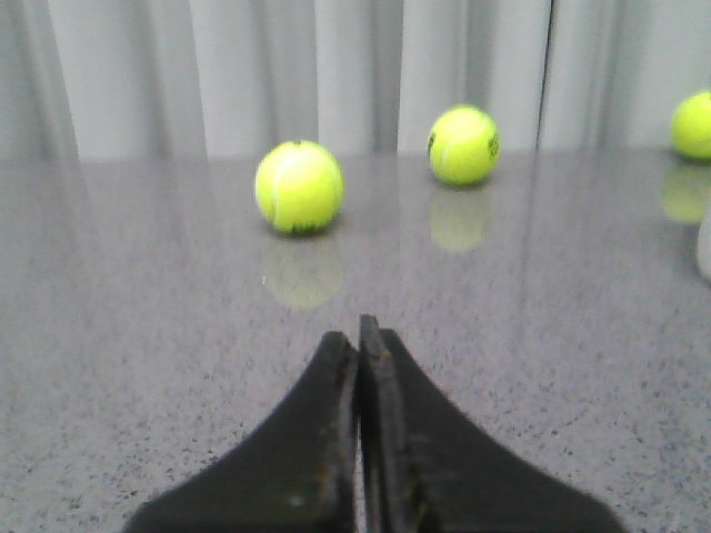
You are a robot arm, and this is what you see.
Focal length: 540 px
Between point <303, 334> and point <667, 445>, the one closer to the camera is point <667, 445>.
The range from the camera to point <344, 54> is 61.1 cm.
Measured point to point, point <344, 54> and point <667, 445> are 50.8 cm apart.
